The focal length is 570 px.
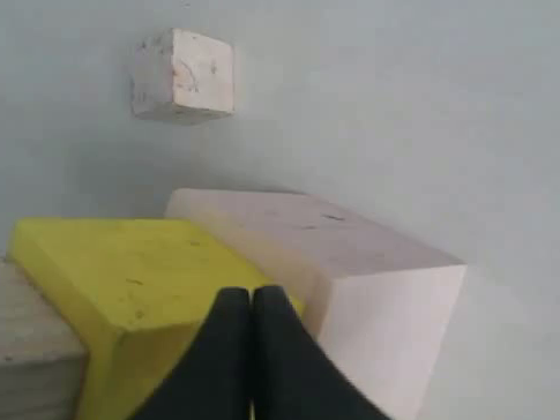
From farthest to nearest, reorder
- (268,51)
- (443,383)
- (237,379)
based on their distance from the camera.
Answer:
(268,51) → (443,383) → (237,379)

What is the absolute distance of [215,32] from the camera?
31.5 centimetres

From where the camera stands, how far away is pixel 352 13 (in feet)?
0.82

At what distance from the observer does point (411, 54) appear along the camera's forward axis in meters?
0.23

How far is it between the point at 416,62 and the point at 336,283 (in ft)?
0.37

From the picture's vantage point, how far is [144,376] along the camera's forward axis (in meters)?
0.13

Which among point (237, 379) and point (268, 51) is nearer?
point (237, 379)

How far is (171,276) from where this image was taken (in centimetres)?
15.1

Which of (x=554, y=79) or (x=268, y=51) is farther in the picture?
(x=268, y=51)

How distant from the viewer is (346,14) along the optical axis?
254 millimetres

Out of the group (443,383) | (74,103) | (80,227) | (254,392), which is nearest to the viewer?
(254,392)

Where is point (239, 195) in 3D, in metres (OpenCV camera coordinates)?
(-0.016, -0.006, 0.225)

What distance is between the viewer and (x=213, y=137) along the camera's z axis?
31.5 cm

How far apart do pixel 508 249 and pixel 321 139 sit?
94 mm

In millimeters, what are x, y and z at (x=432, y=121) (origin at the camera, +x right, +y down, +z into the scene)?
(59, -35, 225)

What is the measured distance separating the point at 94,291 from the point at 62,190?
33.2 cm

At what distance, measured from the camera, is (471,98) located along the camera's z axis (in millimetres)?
214

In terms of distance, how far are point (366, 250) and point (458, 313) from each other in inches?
1.92

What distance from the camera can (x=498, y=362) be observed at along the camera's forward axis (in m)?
0.21

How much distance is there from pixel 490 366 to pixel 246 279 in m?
0.10

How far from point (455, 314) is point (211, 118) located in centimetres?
16.5

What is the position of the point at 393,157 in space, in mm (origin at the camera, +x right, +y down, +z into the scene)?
(46, -22, 237)
